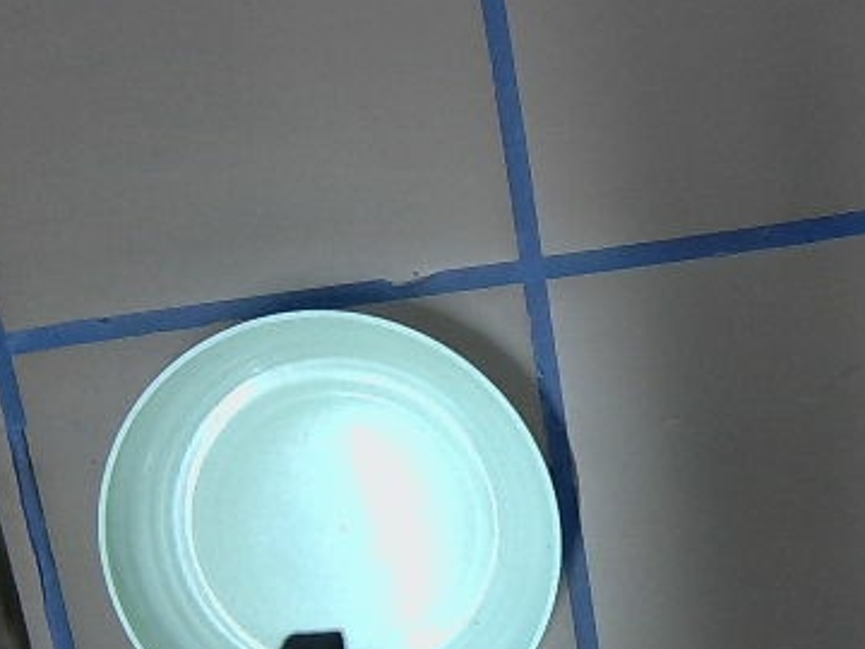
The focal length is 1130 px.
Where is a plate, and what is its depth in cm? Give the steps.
Position in the image: (320, 472)
Endpoints: (104, 480), (555, 578)
Span in pixels = √((555 - 104)² + (578 - 480)²) = 462 px
Physical span ≈ 19.3 cm
Depth = focal length · physical span / span in pixels = 1130 · 19.3 / 462 = 47.2 cm
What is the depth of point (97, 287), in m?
0.477
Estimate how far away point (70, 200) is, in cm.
47.1
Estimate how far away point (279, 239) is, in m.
0.471
